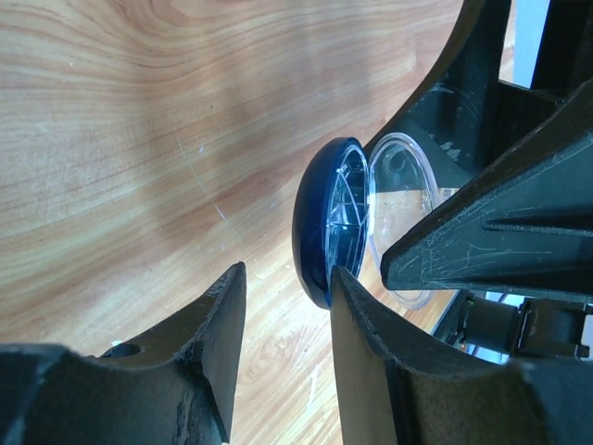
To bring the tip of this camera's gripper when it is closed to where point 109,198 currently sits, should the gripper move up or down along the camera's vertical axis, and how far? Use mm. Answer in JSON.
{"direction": "up", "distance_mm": 28}

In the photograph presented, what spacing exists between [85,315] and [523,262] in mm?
156

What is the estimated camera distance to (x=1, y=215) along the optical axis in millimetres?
123

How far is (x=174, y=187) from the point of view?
0.561 ft

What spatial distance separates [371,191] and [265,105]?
0.233 feet

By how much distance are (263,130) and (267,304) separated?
9.7 cm

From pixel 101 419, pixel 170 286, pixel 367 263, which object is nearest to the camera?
pixel 101 419

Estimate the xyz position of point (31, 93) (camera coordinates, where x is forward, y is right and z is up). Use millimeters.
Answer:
(125, -84, 41)

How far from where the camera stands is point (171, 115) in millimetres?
165

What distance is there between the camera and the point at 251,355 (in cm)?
22.5

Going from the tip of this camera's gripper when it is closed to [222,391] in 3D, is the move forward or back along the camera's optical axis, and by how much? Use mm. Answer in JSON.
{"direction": "back", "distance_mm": 58}

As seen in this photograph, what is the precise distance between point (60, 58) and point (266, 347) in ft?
0.572

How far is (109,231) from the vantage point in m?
0.151

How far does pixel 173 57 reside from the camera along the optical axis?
0.162m

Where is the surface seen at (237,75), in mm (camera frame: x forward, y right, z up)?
(190, -28, 70)

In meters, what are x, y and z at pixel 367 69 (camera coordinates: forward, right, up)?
(0.279, 0.049, 0.106)

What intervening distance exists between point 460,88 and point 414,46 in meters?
0.167

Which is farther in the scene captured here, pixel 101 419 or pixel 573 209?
pixel 573 209

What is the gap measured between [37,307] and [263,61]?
0.484 feet

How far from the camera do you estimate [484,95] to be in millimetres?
189

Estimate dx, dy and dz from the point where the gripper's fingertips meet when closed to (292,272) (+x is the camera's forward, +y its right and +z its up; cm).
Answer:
(9.4, 0.1, -1.1)

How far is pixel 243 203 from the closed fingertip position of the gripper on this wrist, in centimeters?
6.6

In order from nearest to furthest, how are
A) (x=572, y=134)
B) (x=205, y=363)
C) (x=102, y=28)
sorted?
(x=205, y=363) → (x=572, y=134) → (x=102, y=28)

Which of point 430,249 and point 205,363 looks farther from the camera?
point 430,249

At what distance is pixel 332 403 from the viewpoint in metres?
0.305

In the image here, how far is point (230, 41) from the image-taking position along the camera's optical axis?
184 millimetres

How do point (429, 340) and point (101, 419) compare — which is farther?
point (429, 340)
